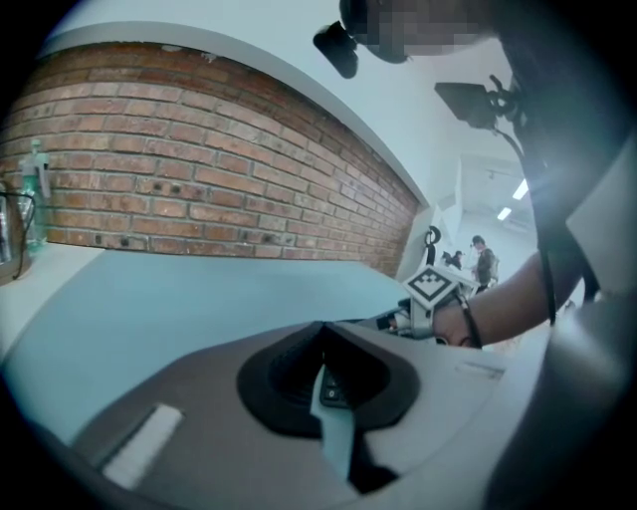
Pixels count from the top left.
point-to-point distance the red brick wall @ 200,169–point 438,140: 190.3 centimeters
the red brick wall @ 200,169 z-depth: 35.2 centimeters
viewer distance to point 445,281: 18.5 centimeters
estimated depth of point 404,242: 145.0 centimeters
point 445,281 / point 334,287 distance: 39.6 centimeters
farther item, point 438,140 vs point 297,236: point 438,140
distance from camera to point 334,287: 54.9 centimeters
